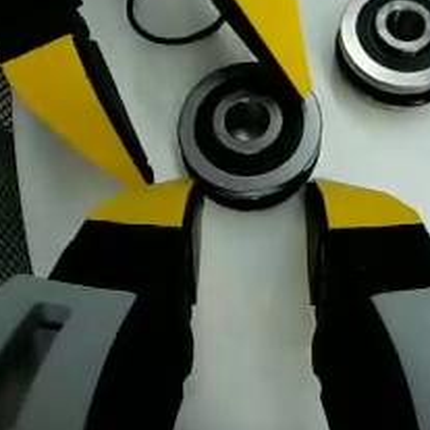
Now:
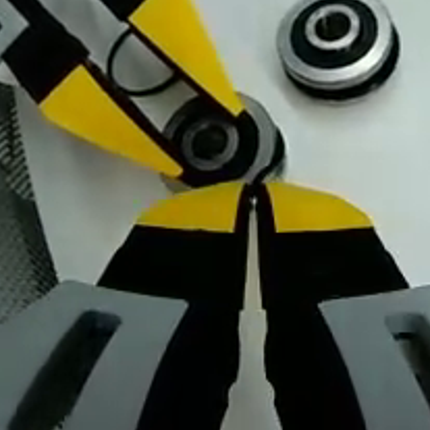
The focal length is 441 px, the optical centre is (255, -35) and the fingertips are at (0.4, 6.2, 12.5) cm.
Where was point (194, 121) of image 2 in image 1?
[231, 91]
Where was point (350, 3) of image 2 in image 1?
[427, 4]
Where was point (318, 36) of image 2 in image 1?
[389, 31]
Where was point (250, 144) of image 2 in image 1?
[292, 134]
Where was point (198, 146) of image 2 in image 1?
[233, 121]
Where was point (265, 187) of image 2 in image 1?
[315, 183]
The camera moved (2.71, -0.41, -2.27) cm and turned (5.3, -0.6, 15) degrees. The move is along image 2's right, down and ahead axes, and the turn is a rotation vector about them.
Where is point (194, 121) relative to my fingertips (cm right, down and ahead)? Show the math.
Match in image 1: (231, 91)
Lens distortion: small
Corrected for the turn = (231, 91) rotated by (-5.3, 0.6, -15) degrees = (275, 137)
Parallax in x = 275 − 194 = 81 px
Pixels from centre = 275 − 255 = 20 px
Depth = (focal length × move right − pixels from centre × move ahead) / parallax = (441 × 2.71 − 20 × (-2.27)) / 81 = (1195.11 − (-45.4)) / 81 = 1240.51 / 81 = 15.3 cm
Right of the camera ≈ -2.2 cm
Down from the camera ≈ 5.8 cm
Offset = (right, down, depth) − fingertips = (-2.2, 5.8, 15.3) − (0.4, 6.2, 12.5) = (-2.6, -0.4, 2.8) cm
If I closed now, would that point be between the fingertips? no
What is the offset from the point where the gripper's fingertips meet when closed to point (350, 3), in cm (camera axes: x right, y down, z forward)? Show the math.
Match in image 1: (427, 4)
Lens distortion: too large to triangulate
Depth ≈ 16.1 cm
Right of the camera = (x − centre x) × depth / focal length = (350 − 255) × 16.1 / 441 = 3.5 cm
Down from the camera = (y − centre y) × depth / focal length = (3 − (-35)) × 16.1 / 441 = 1.4 cm
Offset = (right, down, depth) − fingertips = (3.5, 1.4, 16.1) − (0.4, 6.2, 12.5) = (3.1, -4.8, 3.6) cm
If I closed now, would that point be between the fingertips? no
